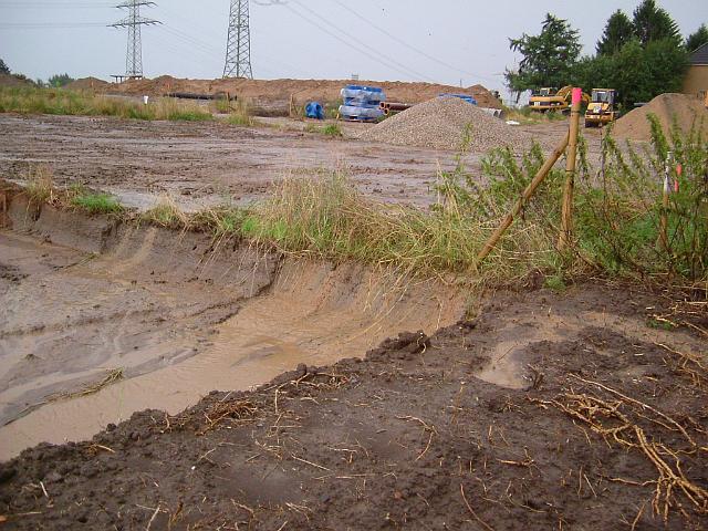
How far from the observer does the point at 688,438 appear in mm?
3148

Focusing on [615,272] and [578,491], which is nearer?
[578,491]

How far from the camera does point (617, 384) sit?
12.1 feet

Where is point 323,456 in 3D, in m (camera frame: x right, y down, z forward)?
(-0.14, 0.86, 3.01)

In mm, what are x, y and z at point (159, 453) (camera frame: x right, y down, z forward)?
(-900, 869, 3100)

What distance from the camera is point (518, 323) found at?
4629 mm

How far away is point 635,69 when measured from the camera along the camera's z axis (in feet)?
137

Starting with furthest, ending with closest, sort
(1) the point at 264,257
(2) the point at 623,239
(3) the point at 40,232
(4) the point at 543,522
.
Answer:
(3) the point at 40,232
(1) the point at 264,257
(2) the point at 623,239
(4) the point at 543,522

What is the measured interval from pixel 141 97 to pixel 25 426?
45083mm

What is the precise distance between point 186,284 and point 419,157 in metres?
9.95

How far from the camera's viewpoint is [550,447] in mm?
3092

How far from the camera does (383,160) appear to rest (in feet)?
47.8

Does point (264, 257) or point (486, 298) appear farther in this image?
point (264, 257)

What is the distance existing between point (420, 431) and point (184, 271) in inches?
165

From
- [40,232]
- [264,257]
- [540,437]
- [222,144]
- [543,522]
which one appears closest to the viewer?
[543,522]

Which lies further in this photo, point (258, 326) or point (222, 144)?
point (222, 144)

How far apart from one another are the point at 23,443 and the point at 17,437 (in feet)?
0.31

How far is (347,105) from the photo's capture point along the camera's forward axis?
32.6 m

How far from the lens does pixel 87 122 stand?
22625 mm

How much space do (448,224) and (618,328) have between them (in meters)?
1.68

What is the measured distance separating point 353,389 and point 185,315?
8.55 ft

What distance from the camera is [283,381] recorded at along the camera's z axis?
3.95 meters

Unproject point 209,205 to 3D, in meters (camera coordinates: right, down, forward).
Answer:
(-1.60, -0.67, 7.40)
